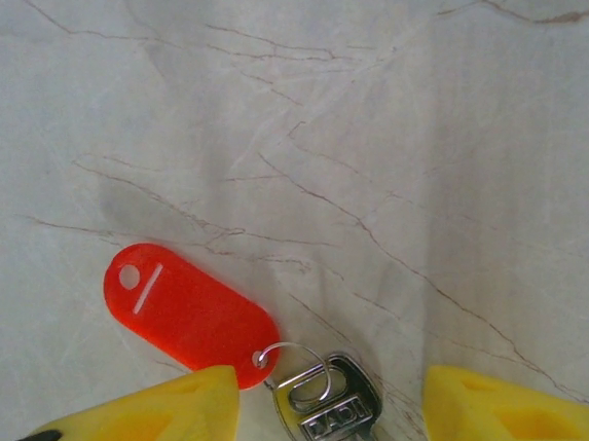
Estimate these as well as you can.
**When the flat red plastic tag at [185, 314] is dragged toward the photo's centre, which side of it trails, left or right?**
left

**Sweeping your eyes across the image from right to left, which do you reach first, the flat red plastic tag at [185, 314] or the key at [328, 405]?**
the key

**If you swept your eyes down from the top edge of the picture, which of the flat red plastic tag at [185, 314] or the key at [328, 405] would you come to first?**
the flat red plastic tag

